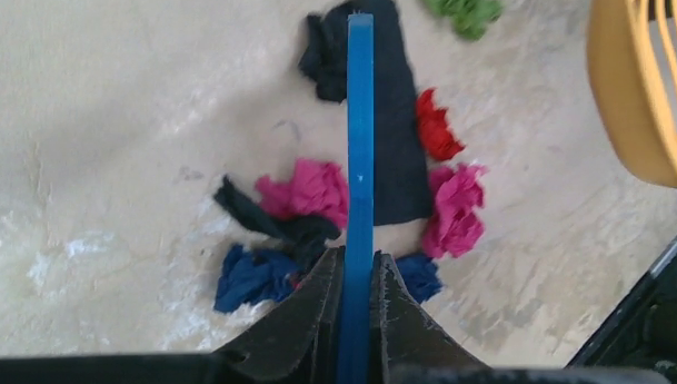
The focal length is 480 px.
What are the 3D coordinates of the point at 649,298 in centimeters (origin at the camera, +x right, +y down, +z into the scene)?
(32.8, 11.3, 47.3)

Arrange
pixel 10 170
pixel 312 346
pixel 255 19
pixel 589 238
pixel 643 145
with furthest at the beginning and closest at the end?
pixel 589 238
pixel 255 19
pixel 10 170
pixel 643 145
pixel 312 346

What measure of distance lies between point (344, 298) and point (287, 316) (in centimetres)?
2.0

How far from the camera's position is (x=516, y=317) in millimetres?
413

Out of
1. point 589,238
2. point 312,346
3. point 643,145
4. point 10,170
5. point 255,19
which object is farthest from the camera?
point 589,238

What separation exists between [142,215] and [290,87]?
121 mm

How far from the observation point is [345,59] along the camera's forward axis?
31.5 centimetres

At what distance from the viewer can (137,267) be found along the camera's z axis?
29.6cm

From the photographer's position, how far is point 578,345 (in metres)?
0.448

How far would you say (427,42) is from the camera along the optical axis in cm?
35.6

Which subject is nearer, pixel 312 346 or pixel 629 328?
pixel 312 346

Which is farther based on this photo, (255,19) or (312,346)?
(255,19)

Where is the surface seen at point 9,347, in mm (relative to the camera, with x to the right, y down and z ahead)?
(-176, 84, 276)

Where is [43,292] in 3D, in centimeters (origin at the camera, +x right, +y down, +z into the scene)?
(-16.1, 5.5, 27.9)

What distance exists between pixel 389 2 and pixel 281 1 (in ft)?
0.250

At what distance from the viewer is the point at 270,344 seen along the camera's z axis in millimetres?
80

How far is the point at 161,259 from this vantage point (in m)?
0.300

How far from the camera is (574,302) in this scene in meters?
0.440

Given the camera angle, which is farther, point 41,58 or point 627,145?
point 41,58

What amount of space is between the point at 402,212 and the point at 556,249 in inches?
6.84

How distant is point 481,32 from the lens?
358 millimetres

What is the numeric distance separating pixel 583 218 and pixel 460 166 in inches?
6.89
